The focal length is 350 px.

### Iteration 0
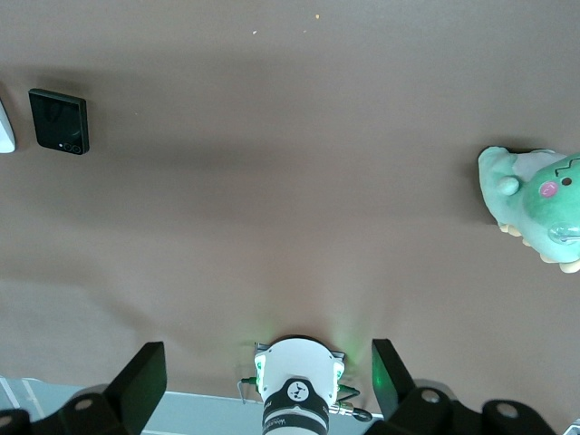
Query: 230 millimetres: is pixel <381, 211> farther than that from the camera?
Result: Yes.
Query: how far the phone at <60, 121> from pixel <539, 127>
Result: 676 millimetres.
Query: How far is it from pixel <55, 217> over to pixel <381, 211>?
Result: 564 millimetres.
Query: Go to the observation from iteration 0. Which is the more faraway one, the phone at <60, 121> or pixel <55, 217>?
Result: Pixel <55, 217>.

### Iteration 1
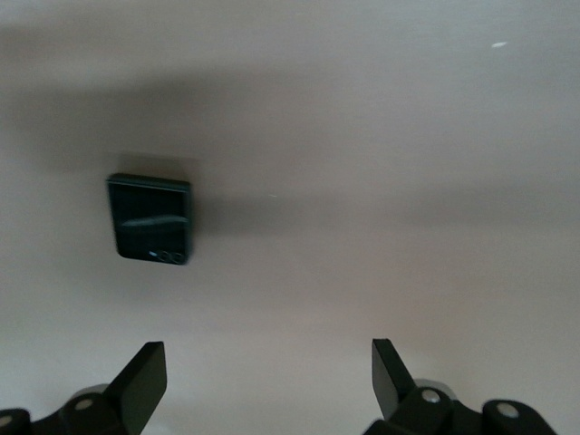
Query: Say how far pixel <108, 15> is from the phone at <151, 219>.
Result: 163 millimetres.
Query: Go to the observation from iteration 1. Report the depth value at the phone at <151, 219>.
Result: 314 millimetres.
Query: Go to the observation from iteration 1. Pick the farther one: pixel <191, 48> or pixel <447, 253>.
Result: Pixel <447, 253>.
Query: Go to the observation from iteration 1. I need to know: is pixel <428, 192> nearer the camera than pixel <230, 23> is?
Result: No.
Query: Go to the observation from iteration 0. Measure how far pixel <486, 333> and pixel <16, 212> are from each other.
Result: 897 millimetres.
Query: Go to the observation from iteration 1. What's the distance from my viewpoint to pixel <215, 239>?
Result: 341 millimetres.
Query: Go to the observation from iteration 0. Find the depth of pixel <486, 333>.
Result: 673 millimetres.
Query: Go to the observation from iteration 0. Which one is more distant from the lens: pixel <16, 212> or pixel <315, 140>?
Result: Pixel <16, 212>.
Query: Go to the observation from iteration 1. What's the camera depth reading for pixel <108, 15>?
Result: 260 millimetres.
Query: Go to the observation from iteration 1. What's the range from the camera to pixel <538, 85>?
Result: 262 millimetres.
